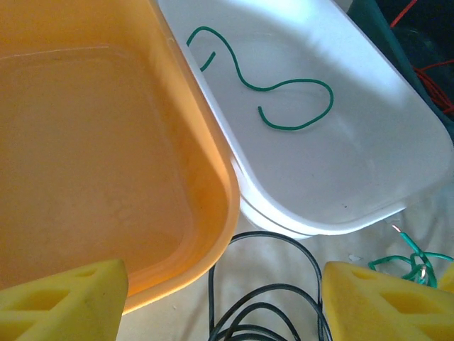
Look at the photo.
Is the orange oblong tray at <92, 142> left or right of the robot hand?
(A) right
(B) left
B
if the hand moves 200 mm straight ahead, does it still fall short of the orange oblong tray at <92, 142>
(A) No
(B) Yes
A
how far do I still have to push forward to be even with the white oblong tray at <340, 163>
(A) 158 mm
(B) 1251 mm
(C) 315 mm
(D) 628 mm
A
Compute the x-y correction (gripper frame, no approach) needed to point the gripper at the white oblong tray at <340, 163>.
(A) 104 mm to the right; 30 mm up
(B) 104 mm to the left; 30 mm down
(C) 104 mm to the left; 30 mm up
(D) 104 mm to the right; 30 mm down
D
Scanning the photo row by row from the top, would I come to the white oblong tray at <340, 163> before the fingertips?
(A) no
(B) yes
B
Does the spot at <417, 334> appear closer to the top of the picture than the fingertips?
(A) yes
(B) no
B
